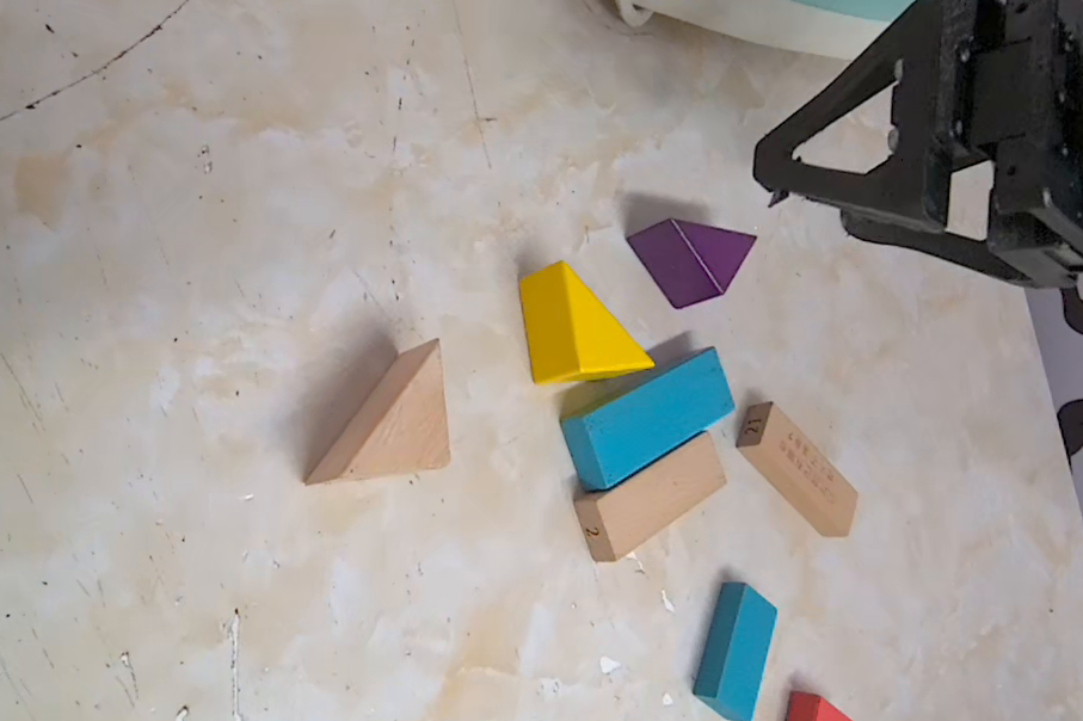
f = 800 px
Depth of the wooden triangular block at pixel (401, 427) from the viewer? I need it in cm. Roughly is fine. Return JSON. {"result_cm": 25}
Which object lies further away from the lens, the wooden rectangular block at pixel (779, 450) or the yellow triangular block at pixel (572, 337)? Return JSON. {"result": "wooden rectangular block"}
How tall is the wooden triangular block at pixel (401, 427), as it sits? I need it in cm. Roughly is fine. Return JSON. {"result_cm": 3}
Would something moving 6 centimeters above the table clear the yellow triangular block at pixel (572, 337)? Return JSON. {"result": true}
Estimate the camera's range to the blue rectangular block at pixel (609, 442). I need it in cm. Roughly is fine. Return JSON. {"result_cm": 32}
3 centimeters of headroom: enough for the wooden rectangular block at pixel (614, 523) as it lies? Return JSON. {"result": true}
